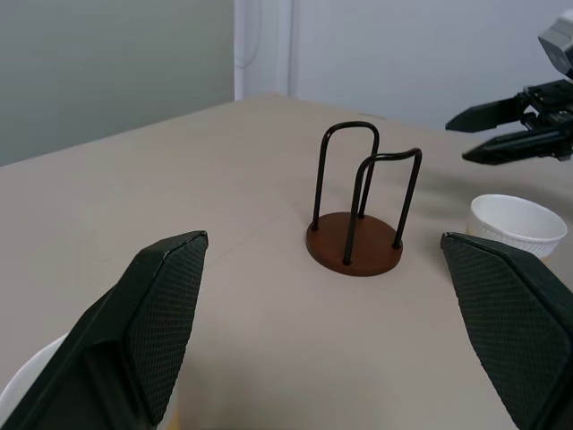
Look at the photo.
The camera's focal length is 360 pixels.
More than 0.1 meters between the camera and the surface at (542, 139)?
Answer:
yes
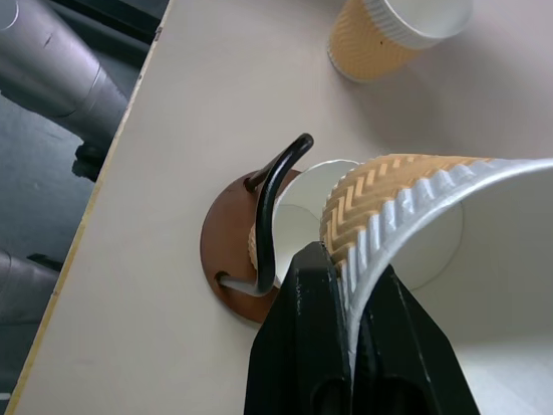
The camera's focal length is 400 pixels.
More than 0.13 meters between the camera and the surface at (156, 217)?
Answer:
yes
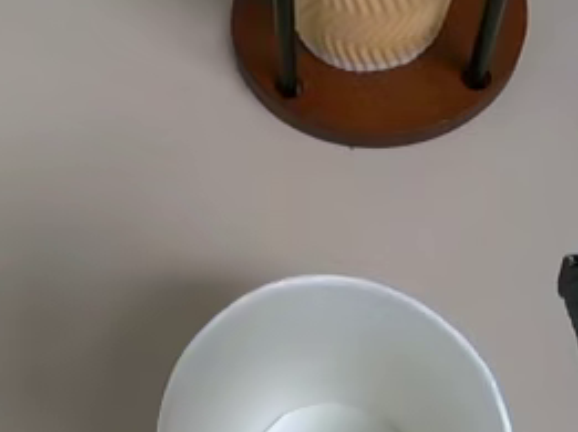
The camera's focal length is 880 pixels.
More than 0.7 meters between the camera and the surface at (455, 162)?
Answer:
no
